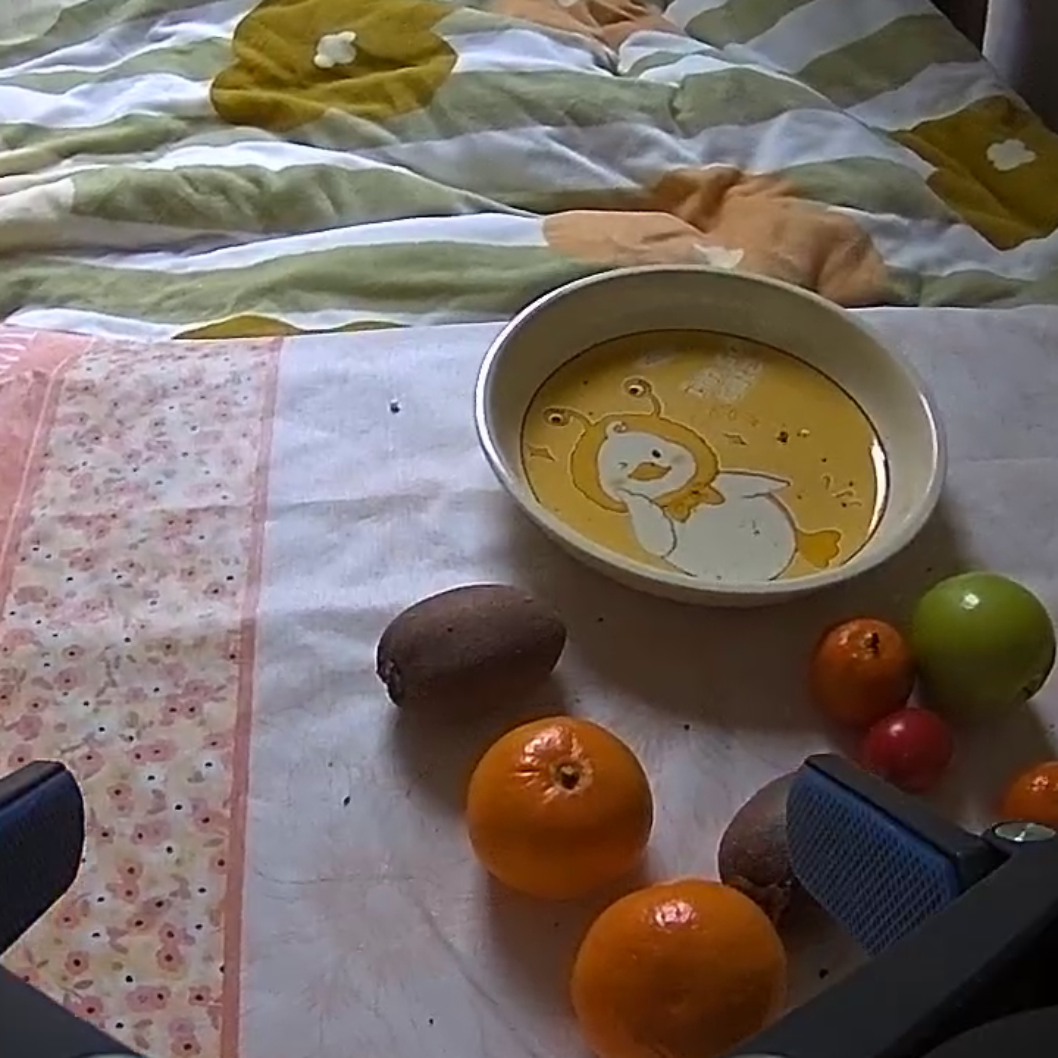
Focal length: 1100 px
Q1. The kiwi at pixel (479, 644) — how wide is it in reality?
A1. approximately 0.042 meters

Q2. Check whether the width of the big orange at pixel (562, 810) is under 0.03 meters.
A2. no

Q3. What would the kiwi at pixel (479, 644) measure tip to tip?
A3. approximately 0.064 meters

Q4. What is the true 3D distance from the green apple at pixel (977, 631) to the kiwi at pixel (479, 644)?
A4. approximately 0.176 meters

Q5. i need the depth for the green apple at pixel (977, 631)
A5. approximately 0.349 meters

